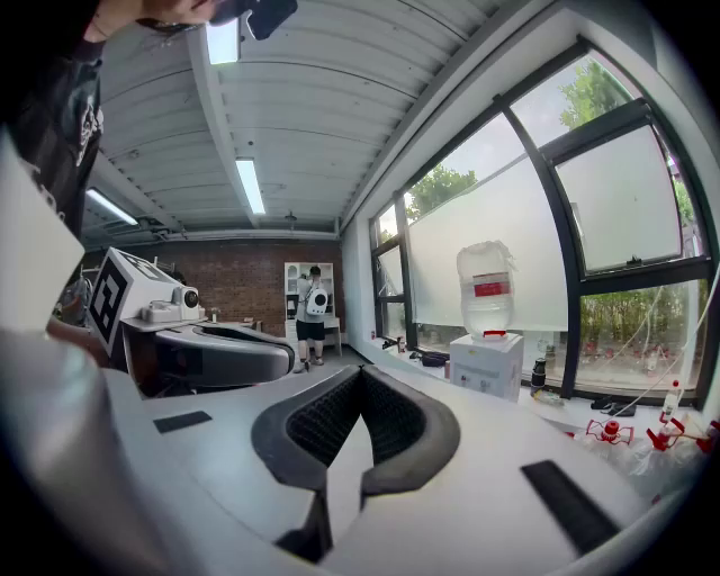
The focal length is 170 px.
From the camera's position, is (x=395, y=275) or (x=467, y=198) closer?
(x=467, y=198)

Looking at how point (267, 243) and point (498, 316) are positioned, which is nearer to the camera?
point (498, 316)

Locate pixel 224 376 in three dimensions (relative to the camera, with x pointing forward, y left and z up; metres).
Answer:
(0.092, 0.096, -0.065)

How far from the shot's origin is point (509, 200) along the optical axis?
97.0cm

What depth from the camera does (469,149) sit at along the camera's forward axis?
3.908ft

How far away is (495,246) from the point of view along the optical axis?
68.4cm

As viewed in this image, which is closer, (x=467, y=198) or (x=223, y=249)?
(x=467, y=198)

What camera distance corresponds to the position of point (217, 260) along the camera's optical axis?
2966 millimetres

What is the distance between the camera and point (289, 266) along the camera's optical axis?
3.30 m

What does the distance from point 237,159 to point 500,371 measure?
257.6 centimetres

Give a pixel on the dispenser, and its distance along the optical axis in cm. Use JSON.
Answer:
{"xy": [486, 363], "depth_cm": 62.5}

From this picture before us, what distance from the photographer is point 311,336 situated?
248.9 cm

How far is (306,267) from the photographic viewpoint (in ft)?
11.19

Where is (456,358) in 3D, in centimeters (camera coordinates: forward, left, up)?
(77.8, -48.9, -38.4)

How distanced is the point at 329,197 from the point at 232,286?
2.64 metres

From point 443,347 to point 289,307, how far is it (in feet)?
9.35

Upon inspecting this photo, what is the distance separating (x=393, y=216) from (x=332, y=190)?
1089mm

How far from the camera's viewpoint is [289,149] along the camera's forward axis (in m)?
1.62
